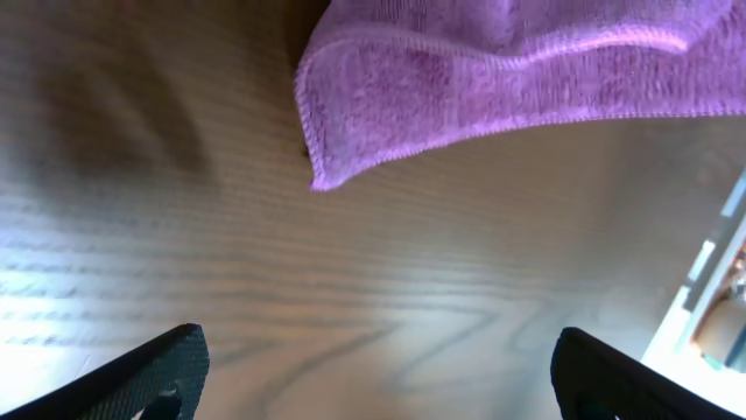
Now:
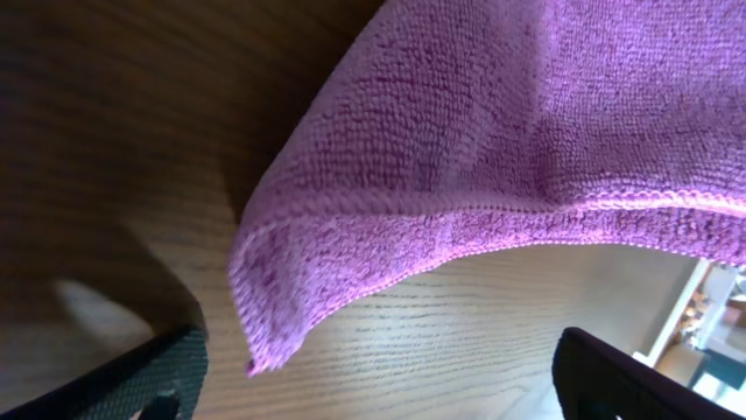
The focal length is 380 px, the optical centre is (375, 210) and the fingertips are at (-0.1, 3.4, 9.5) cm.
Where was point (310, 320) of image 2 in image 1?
[350, 168]
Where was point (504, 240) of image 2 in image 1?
[503, 123]
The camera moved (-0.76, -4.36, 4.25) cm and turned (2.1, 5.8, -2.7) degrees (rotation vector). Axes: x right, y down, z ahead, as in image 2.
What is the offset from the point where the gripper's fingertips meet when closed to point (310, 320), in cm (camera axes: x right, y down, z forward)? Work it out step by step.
Match in image 1: (350, 168)
Lens distortion: small
Without the rotation = (350, 168) rotated by (-2.1, -5.8, 2.7) degrees = (313, 180)
Shift in y = 180 - 320 = -140 px
Pixels from centre = 180 - 210 = -30 px
Depth = (focal length × move down - pixels from centre × move ahead) / shift = (380 × (-4.36) - (-30) × 4.25) / (-140) = (-1656.8 - (-127.5)) / (-140) = -1529.3 / (-140) = 10.9 cm
Right of the camera = (x - centre x) × depth / focal length = (310 - 375) × 10.9 / 380 = -1.9 cm
Down from the camera = (y - centre y) × depth / focal length = (320 - 210) × 10.9 / 380 = 3.2 cm
Offset = (right, down, depth) - fingertips = (-1.9, 3.2, 10.9) - (-0.1, 3.4, 9.5) = (-1.8, -0.2, 1.4) cm
Is that point where the fingertips would close? maybe
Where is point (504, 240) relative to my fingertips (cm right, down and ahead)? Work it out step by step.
Match in image 1: (503, 123)
Lens distortion: small
Without the rotation = (503, 123) rotated by (-2.1, -5.8, 2.7) degrees = (464, 145)
Shift in y = 145 - 240 = -95 px
Pixels from centre = 145 - 210 = -65 px
Depth = (focal length × move down - pixels from centre × move ahead) / shift = (380 × (-4.36) - (-65) × 4.25) / (-95) = (-1656.8 - (-276.25)) / (-95) = -1380.55 / (-95) = 14.5 cm
Right of the camera = (x - centre x) × depth / focal length = (504 - 375) × 14.5 / 380 = 4.9 cm
Down from the camera = (y - centre y) × depth / focal length = (240 - 210) × 14.5 / 380 = 1.1 cm
Offset = (right, down, depth) - fingertips = (4.9, 1.1, 14.5) - (-0.1, 3.4, 9.5) = (5.0, -2.3, 5.0) cm
Is that point where the fingertips would close? no
